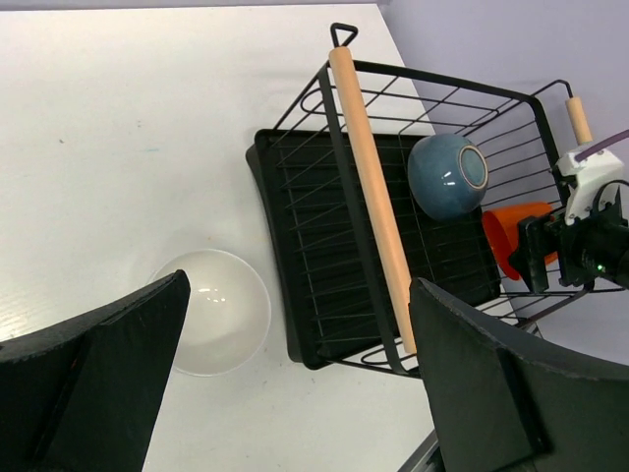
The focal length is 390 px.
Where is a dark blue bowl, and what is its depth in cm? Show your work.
Pixel: (448, 176)
Edge pixels: (438, 135), (458, 217)
Apparent size = √((458 − 438)² + (217 − 135)²) = 84 px
Real size ≈ 12.7 cm
Distance = focal length × real size / apparent size = 390 × 12.7 / 84 = 59.0 cm
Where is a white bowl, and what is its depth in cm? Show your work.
Pixel: (228, 317)
Edge pixels: (202, 250), (230, 370)
Apparent size = √((230 − 202)² + (370 − 250)²) = 123 px
Real size ≈ 11.7 cm
Distance = focal length × real size / apparent size = 390 × 11.7 / 123 = 37.1 cm
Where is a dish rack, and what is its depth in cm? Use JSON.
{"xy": [337, 304], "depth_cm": 49.8}
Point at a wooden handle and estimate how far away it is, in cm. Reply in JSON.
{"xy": [346, 79], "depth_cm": 30.9}
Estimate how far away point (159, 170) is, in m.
0.443
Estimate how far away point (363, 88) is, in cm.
64.5
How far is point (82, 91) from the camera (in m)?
0.416
